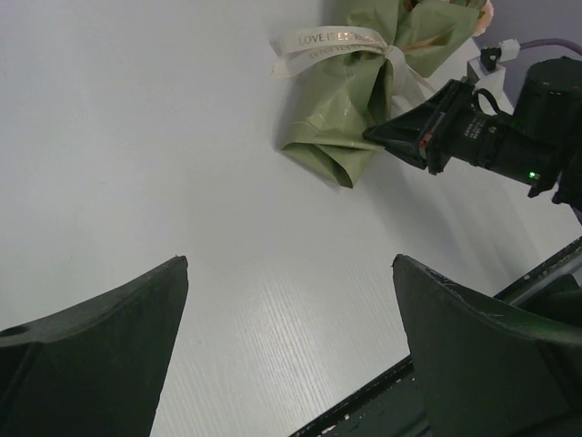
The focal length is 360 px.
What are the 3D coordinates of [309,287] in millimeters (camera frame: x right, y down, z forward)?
(17, 74, 399)

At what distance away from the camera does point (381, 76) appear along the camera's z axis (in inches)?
19.89

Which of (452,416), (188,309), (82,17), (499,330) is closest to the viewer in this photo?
(499,330)

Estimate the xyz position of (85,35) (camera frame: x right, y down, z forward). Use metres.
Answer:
(-0.235, -0.209, 0.395)

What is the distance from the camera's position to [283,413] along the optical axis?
34.1cm

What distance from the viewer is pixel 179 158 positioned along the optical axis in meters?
0.389

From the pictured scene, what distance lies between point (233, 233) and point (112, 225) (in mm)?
118

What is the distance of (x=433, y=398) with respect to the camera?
10.8 cm

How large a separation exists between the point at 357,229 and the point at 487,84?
232mm

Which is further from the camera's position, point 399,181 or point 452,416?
point 399,181

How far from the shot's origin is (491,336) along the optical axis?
0.076m

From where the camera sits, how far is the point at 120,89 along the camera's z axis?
389 millimetres

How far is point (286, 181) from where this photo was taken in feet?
1.428

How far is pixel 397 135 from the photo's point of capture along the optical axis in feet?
1.427

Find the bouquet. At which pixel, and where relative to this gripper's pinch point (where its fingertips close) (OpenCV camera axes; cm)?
(350, 108), offset (7.5, -16.4, 31.1)

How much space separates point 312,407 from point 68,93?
407 mm

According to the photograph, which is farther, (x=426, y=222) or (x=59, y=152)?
(x=426, y=222)

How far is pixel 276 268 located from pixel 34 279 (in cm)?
22.2
